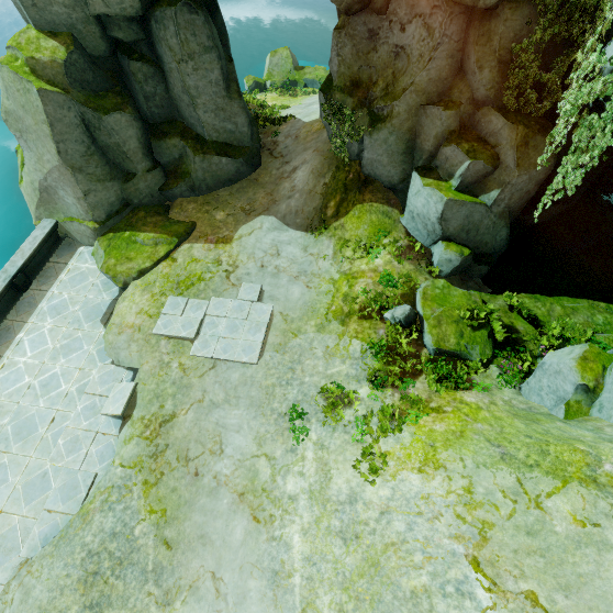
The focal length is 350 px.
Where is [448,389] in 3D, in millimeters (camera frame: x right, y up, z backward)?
(4030, -2331, -9929)

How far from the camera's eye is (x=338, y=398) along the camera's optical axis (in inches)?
434

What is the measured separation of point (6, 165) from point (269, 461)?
5313 cm

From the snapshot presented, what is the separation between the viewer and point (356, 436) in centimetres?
970

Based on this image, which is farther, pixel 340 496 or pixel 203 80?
pixel 203 80

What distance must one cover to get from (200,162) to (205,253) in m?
4.52

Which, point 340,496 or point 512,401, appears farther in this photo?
point 512,401

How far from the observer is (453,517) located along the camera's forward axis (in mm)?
6669

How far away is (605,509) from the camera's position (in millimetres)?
5310

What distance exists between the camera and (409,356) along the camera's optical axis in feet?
36.7

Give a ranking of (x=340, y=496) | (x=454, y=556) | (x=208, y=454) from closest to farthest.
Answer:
(x=454, y=556)
(x=340, y=496)
(x=208, y=454)

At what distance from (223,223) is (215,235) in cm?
76

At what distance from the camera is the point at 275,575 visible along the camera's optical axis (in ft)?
27.6

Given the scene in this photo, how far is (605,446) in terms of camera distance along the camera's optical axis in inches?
229

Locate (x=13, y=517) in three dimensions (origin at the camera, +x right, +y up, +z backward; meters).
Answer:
(-8.47, -6.11, -10.61)

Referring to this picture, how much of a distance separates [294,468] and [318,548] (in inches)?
80.0

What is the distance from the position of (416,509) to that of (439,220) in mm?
8515

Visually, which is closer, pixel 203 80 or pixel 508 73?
pixel 508 73

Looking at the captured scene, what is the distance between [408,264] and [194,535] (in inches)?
415

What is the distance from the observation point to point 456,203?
1107 centimetres

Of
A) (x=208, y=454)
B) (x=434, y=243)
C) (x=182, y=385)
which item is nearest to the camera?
(x=208, y=454)

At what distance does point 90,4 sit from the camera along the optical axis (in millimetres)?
12075

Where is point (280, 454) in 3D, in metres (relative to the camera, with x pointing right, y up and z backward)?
(-0.73, -4.24, -10.29)
